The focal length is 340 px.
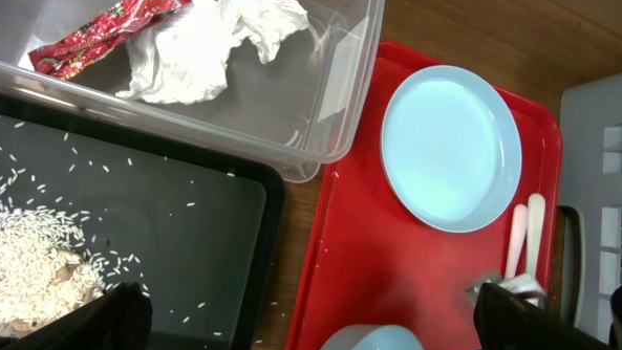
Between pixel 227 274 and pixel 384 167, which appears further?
pixel 384 167

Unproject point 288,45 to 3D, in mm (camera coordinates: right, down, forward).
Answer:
(-22, -131, 347)

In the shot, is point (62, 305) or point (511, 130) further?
point (511, 130)

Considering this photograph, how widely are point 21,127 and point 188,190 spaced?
0.452 ft

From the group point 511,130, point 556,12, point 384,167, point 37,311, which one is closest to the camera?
point 37,311

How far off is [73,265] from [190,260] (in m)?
0.089

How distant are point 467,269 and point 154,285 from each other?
1.061 feet

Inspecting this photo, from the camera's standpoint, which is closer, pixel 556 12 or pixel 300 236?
pixel 300 236

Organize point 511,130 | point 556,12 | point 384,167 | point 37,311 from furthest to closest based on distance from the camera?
point 556,12 > point 511,130 > point 384,167 > point 37,311

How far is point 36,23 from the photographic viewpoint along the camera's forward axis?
0.944 feet

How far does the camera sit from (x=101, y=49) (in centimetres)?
26.8

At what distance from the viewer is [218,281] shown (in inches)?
11.92

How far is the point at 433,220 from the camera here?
0.361 m

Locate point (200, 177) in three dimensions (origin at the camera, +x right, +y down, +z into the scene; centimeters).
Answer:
(-10.0, 0.2, 30.9)

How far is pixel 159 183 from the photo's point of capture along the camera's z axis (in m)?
0.299

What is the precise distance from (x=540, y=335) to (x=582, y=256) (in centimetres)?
42.7

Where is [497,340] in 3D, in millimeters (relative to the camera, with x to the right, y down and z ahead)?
(47, 41, 83)

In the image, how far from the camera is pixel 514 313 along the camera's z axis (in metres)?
0.076

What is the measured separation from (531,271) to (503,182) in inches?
4.35

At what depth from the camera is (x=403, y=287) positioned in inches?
13.96

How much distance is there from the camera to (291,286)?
1.058ft

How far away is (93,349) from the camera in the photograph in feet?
0.239

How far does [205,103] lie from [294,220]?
0.454 feet
